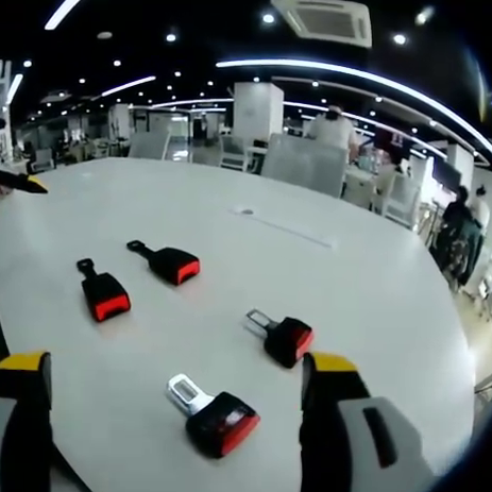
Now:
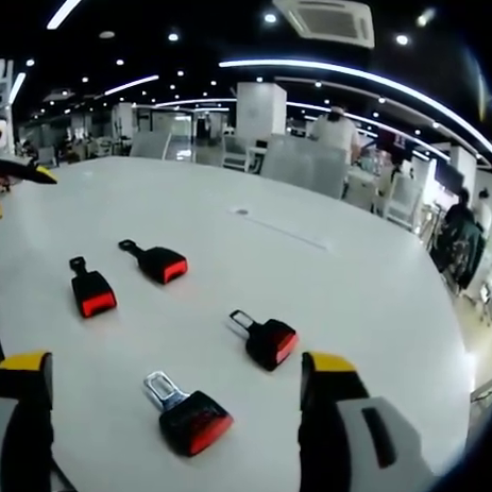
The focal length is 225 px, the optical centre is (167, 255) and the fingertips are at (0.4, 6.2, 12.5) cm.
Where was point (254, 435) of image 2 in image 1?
[278, 432]
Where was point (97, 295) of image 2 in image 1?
[110, 298]
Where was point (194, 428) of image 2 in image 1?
[223, 430]
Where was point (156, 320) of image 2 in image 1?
[172, 322]
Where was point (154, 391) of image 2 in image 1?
[178, 395]
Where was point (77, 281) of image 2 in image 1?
[86, 283]
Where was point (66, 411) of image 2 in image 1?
[82, 419]
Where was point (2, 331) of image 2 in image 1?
[8, 335]
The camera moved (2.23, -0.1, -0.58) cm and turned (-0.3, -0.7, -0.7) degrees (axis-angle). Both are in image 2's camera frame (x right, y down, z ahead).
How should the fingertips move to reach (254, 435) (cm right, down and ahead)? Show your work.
In image 1: (278, 432)
Lens distortion: too large to triangulate
Depth by eye ≈ 14.5 cm
Right of the camera ≈ 8.0 cm
Down from the camera ≈ 16.5 cm
Offset = (right, down, depth) − fingertips = (8.0, 16.5, 14.5) − (0.4, 6.2, 12.5) = (7.6, 10.3, 2.0) cm
Would closing now pinch that exact spot? no
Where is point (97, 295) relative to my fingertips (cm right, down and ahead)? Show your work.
In image 1: (110, 298)
Lens distortion: too large to triangulate
Depth by eye ≈ 27.0 cm
Right of the camera ≈ -8.9 cm
Down from the camera ≈ 5.1 cm
Offset = (right, down, depth) − fingertips = (-8.9, 5.1, 27.0) − (0.4, 6.2, 12.5) = (-9.3, -1.1, 14.5) cm
Would closing now pinch that exact spot? no
